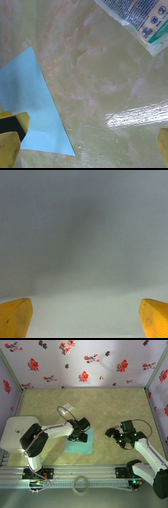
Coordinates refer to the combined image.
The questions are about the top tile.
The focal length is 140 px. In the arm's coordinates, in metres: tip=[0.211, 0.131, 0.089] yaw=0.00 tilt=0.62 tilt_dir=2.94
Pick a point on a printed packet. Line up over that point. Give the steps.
Printed packet: at (149, 18)
Where the gripper would land: (128, 96)
Error right in the picture ≈ 0.015 m
Error up in the picture ≈ 0.078 m
Picture right, in the arm's axes = (cos(yaw), sin(yaw)) = (cos(0.00), sin(0.00)) = (1.000, 0.000)
Picture up, in the arm's axes = (-sin(yaw), cos(yaw)) = (0.000, 1.000)
Move = error right × picture right + error up × picture up = 0.015 × (1.000, 0.000) + 0.078 × (0.000, 1.000) = (0.015, 0.078) m
Target = tip + move = (0.211, 0.131) + (0.015, 0.078) = (0.226, 0.209) m
Distance to move = √(0.015² + 0.078²) = 0.079 m
Lined up before moving (within 0.02 m)? 0.079 ≥ 0.02, so no
